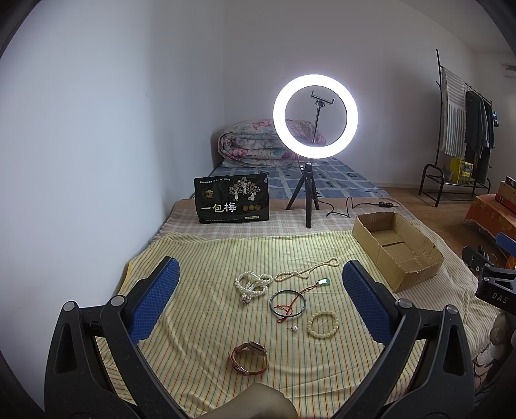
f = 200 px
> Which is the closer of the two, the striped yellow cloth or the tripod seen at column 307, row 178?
The striped yellow cloth
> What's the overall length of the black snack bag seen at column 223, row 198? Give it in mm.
About 233 mm
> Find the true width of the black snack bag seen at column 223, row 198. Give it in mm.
About 148 mm
